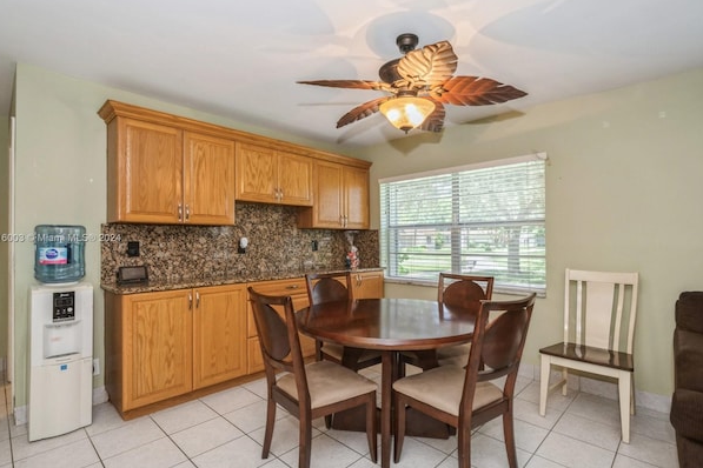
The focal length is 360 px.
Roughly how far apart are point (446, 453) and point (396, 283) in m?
2.29

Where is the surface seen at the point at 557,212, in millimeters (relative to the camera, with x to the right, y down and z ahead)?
(1794, -188, 3202)

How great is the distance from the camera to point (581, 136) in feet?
10.1

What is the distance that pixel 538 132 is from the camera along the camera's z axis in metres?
3.31

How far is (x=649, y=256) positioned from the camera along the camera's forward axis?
2767mm

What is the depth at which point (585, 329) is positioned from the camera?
2905mm

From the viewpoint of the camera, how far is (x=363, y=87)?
1955 mm

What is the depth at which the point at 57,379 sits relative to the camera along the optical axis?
2.33m

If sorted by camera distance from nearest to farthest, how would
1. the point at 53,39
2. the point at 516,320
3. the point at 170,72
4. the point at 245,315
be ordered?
1. the point at 516,320
2. the point at 53,39
3. the point at 170,72
4. the point at 245,315

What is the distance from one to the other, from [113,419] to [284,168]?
251cm

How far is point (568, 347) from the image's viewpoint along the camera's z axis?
271cm

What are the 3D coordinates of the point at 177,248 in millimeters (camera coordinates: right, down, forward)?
(-1568, 133, 3257)

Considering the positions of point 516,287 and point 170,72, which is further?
point 516,287

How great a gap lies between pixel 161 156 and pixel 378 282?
104 inches

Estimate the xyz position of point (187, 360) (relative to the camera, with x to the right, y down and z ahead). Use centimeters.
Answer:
(-126, 98, 278)

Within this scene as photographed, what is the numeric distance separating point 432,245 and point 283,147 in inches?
75.9

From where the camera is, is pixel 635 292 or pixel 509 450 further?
pixel 635 292

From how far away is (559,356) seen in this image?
256 cm

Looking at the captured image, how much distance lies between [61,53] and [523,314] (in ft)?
10.5

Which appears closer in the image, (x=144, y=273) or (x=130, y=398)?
(x=130, y=398)

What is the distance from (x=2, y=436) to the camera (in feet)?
7.58

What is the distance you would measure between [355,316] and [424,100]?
1313 millimetres

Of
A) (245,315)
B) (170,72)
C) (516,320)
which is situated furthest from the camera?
(245,315)
